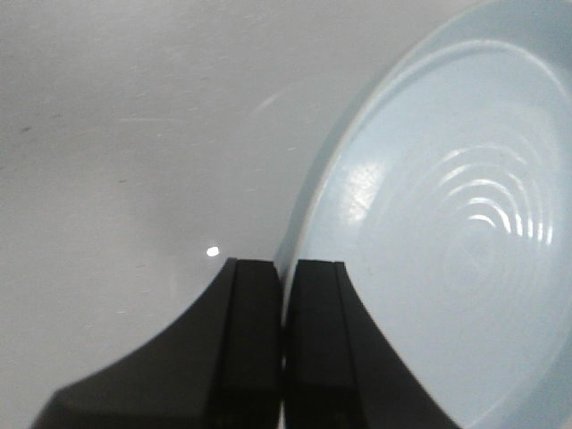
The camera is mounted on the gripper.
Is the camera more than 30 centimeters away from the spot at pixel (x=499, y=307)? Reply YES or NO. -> NO
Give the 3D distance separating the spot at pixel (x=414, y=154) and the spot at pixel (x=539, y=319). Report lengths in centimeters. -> The distance is about 10.4 centimeters.
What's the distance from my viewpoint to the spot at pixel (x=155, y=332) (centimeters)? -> Estimated at 20.6 centimeters.
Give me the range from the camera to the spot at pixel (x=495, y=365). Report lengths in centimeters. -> 18.9 centimeters, roughly.
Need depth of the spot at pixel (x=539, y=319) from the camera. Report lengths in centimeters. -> The depth is 19.4 centimeters.
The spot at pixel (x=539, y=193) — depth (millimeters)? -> That's 182 millimeters.
